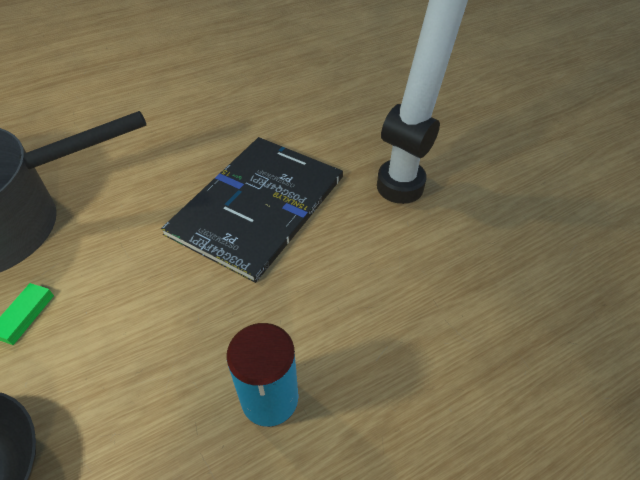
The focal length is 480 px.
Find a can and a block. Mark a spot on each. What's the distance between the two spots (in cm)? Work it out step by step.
Can: at (264, 373), depth ≈ 45.0 cm
Block: at (23, 312), depth ≈ 61.3 cm
Gap across the image ≈ 32.8 cm
Depth gap = 61.3 - 45.0 = 16.3 cm
Straight-line distance = sqrt(gap across the image^2 + depth gap^2) = sqrt(32.8^2 + 16.3^2) = 36.6 cm
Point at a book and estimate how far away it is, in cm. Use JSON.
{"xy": [253, 207], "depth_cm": 73.4}
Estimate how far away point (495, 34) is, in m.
1.104
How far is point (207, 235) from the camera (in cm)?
69.8
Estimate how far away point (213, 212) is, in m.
0.727
